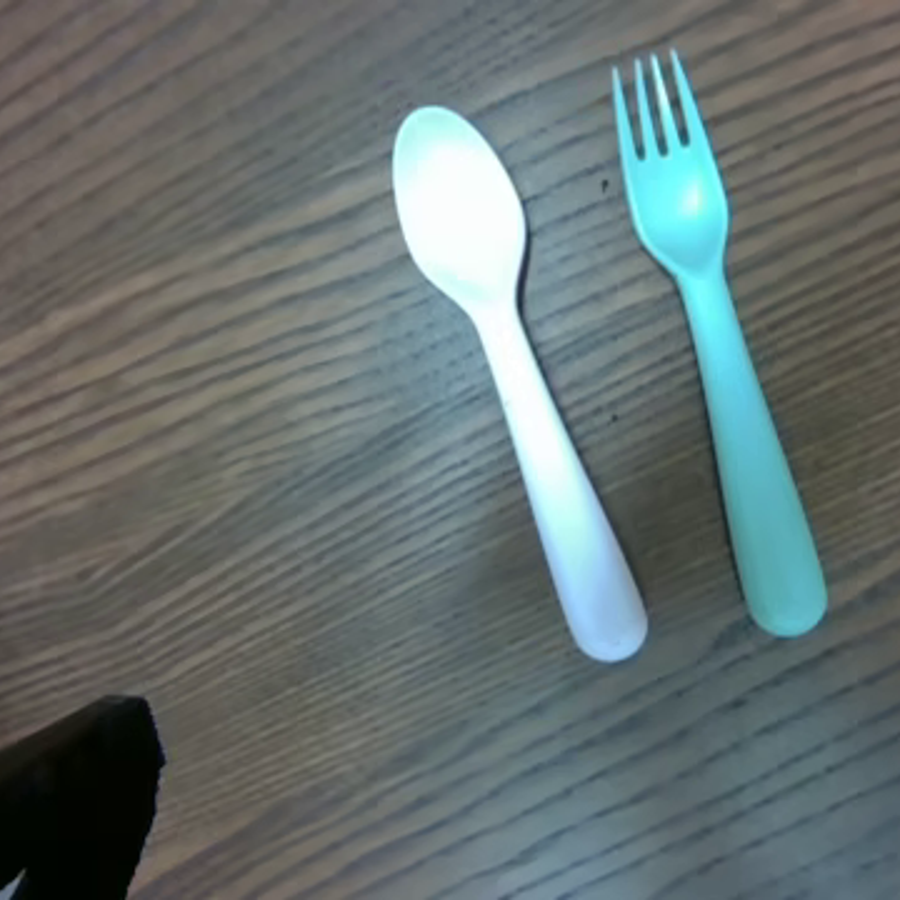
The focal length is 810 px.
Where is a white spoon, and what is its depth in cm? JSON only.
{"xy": [463, 216], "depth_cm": 21.8}
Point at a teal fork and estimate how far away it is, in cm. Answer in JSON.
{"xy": [673, 178], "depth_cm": 21.6}
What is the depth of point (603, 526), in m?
0.228
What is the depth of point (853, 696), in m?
0.232
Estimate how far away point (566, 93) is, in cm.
22.2
